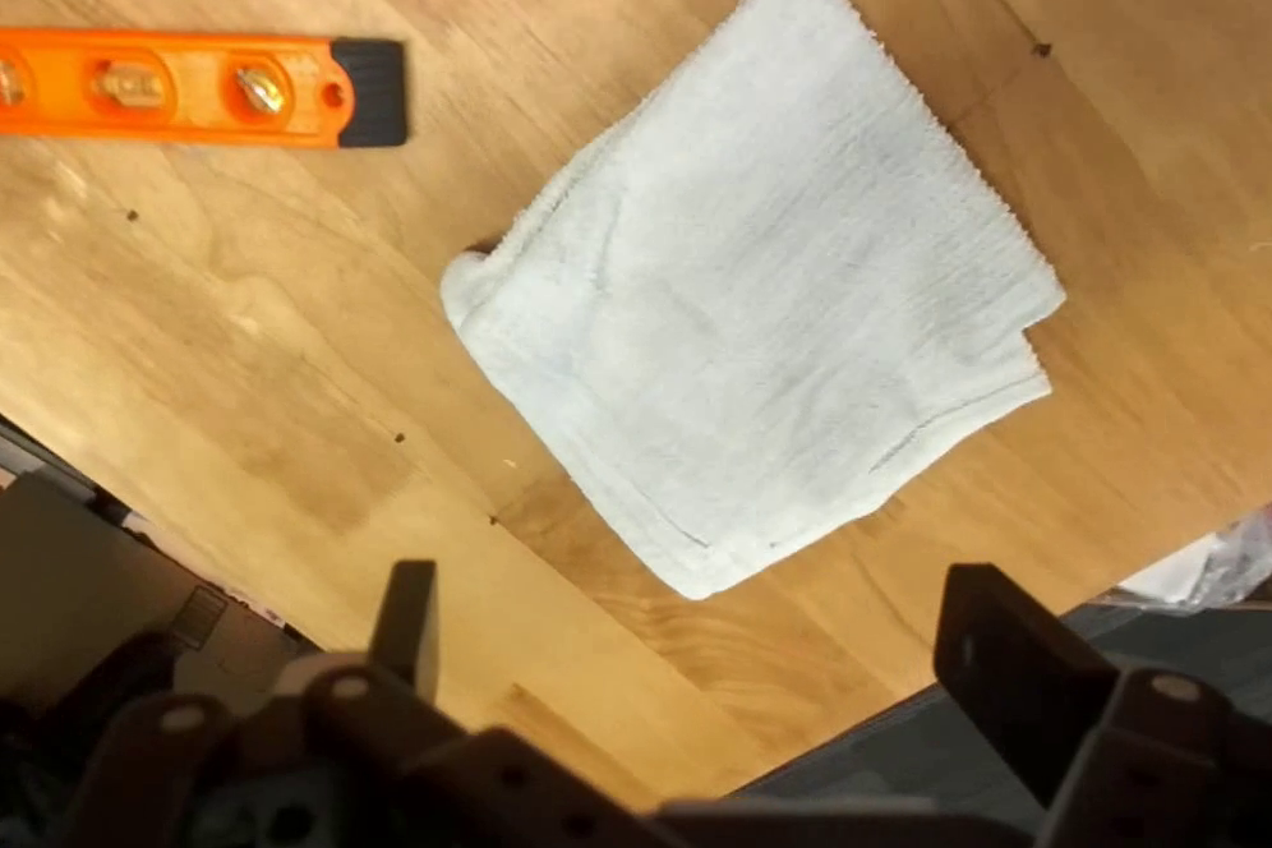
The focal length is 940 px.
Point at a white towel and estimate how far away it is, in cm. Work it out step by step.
Position in the image: (746, 308)
Edge pixels: (558, 459), (958, 149)
Span in pixels = sqrt((958 - 558)**2 + (459 - 149)**2) = 506 px
Real span ~ 20.9 cm
Depth = focal length * real span / span in pixels = 940 * 20.9 / 506 = 38.8 cm
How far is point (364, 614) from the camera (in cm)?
54.1
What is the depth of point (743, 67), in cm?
34.7
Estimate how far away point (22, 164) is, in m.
0.43
